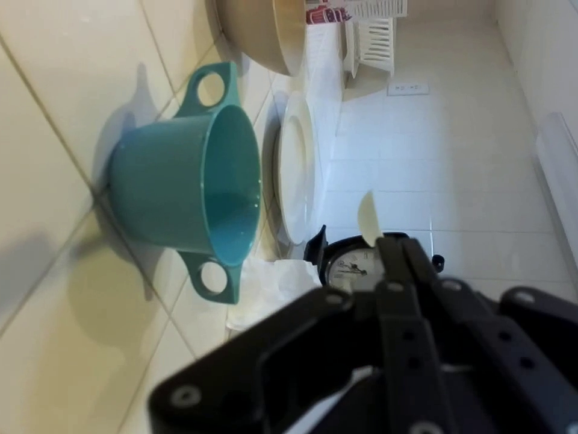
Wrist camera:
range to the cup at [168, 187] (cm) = 22.9
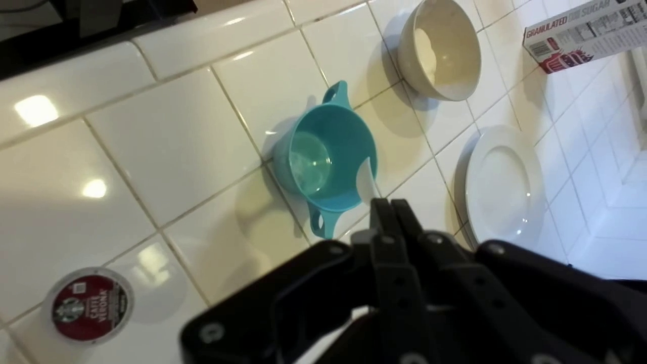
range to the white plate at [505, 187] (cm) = 57.5
